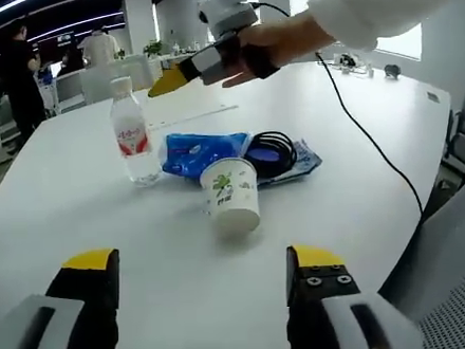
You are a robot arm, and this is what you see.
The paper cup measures 2.3in across.
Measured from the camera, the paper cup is 9.9in away.
